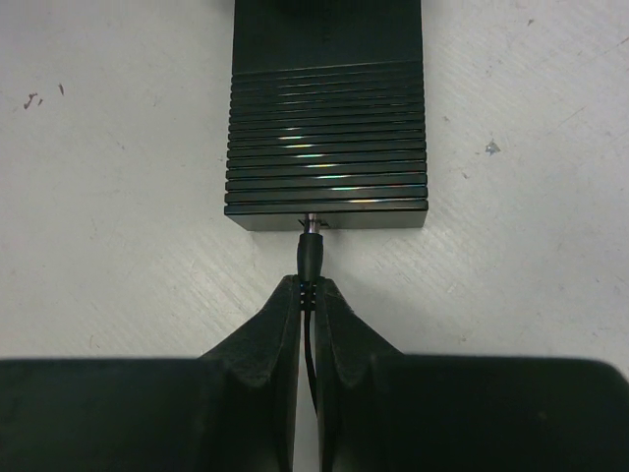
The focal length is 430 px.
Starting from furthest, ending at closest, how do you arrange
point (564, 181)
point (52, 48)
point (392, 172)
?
point (52, 48)
point (564, 181)
point (392, 172)

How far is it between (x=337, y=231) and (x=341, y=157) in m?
0.037

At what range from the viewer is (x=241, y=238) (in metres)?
0.169

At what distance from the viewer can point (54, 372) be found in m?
0.033

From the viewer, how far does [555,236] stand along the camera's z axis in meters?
0.150

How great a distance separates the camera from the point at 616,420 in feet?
0.100

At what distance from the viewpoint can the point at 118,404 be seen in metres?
0.031

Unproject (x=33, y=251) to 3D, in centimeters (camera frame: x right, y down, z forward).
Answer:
(-12.1, 0.7, 18.3)

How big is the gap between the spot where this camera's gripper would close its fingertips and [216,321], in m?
0.042

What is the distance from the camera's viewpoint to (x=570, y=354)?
0.145m

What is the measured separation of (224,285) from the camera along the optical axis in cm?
16.7

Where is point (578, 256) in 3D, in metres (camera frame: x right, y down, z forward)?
(0.093, 0.007, 0.148)

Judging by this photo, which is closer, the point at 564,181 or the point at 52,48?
the point at 564,181

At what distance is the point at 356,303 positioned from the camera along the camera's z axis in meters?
0.158

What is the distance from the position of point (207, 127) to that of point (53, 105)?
0.249 feet

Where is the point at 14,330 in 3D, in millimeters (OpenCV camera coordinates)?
(-128, 40, 180)

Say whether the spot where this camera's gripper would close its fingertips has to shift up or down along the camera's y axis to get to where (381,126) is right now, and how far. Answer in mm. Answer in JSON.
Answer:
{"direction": "up", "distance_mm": 52}

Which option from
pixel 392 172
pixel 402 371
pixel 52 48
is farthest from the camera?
pixel 52 48

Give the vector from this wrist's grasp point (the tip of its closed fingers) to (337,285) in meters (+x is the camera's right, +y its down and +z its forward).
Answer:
(0.011, 0.001, 0.011)

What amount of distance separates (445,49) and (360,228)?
78 millimetres

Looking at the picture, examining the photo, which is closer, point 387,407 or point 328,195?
point 387,407

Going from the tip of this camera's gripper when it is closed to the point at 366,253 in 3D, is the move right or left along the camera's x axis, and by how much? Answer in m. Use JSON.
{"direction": "right", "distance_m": 0.022}

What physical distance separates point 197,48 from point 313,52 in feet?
0.221

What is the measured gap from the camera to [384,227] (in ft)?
0.501

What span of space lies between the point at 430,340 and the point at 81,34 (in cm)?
20.1

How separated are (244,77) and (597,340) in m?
0.150
